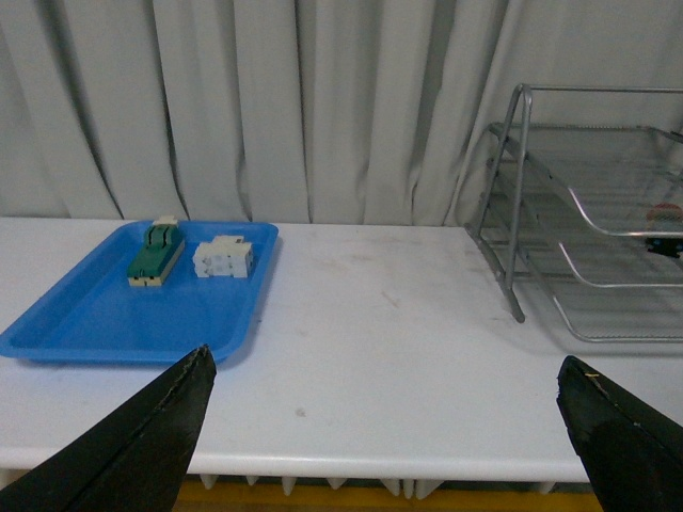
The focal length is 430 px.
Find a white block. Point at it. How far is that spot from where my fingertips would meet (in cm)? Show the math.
Where the fingertips would meet: pixel (378, 352), depth ~ 10.2 cm
White block: pixel (222, 257), depth ~ 58.9 cm
Forward = object depth - fingertip depth = 58.9 - 10.2 = 48.7 cm
Right of the fingertips ~ -17.3 cm
Down from the fingertips ~ -2.8 cm
Straight-line distance = sqrt(forward**2 + right**2 + down**2) = sqrt(48.7**2 + (-17.3)**2 + (-2.8)**2) = 51.8 cm
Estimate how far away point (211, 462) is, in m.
0.36
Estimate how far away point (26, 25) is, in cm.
56.8
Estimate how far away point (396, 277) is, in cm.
62.0
